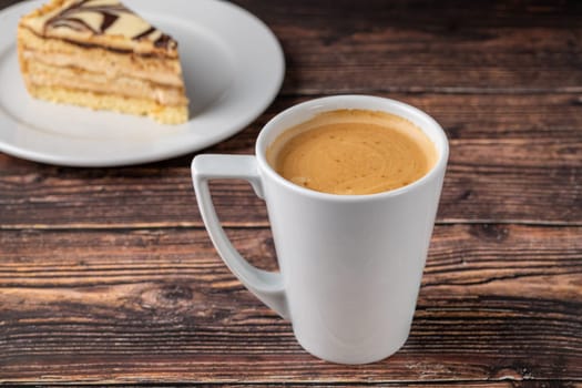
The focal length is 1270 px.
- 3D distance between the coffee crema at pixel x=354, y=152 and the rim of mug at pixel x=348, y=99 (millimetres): 28
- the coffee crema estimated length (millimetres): 75
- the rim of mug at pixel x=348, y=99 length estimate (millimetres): 84
